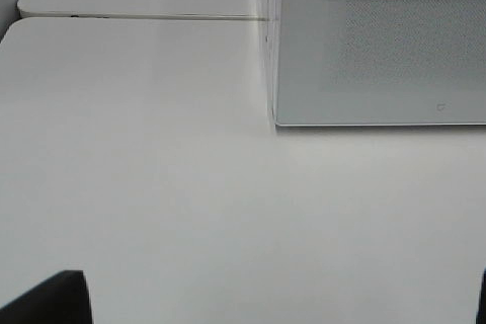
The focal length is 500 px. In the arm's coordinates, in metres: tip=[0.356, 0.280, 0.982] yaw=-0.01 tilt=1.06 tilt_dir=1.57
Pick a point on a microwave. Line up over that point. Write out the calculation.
Microwave: at (441, 46)
Going straight down, the gripper lands: below the picture
Offset right in the picture ≈ 0.131 m
Offset up in the picture ≈ 0.304 m
Picture right, in the arm's axes = (cos(yaw), sin(yaw)) = (cos(-0.01), sin(-0.01)) = (1.000, -0.010)
Picture up, in the arm's axes = (-sin(yaw), cos(yaw)) = (0.010, 1.000)
Move = offset right × picture right + offset up × picture up = 0.131 × (1.000, -0.010) + 0.304 × (0.010, 1.000) = (0.134, 0.303) m
Goal = tip + move = (0.356, 0.280) + (0.134, 0.303) = (0.490, 0.583) m
Length of the move = √(0.134² + 0.303²) = 0.331 m
Lined up before moving (within 0.02 m)? 0.331 ≥ 0.02, so no
